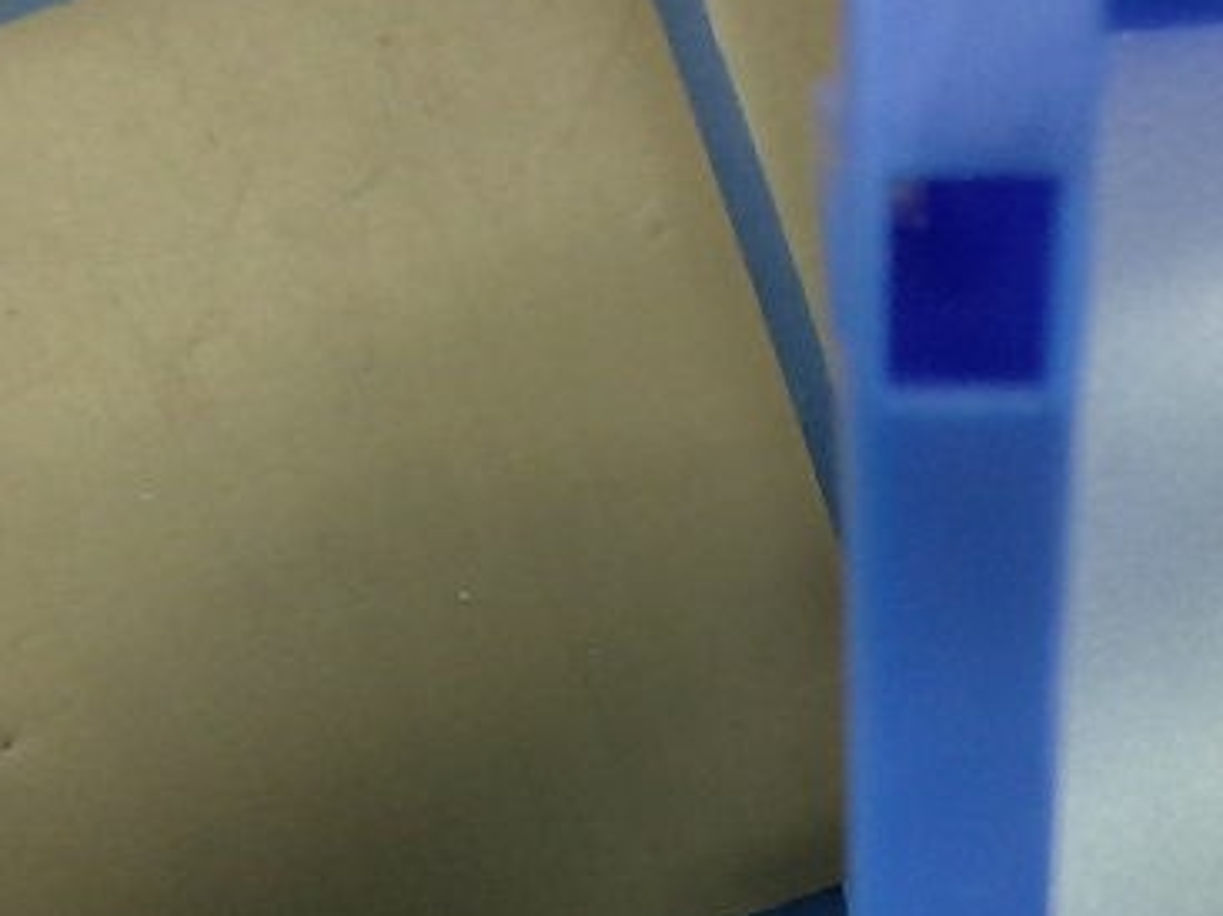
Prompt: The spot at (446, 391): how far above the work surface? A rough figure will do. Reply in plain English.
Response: Its height is 0 centimeters.

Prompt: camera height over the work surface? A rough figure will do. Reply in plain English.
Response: The camera is at 34 centimeters.

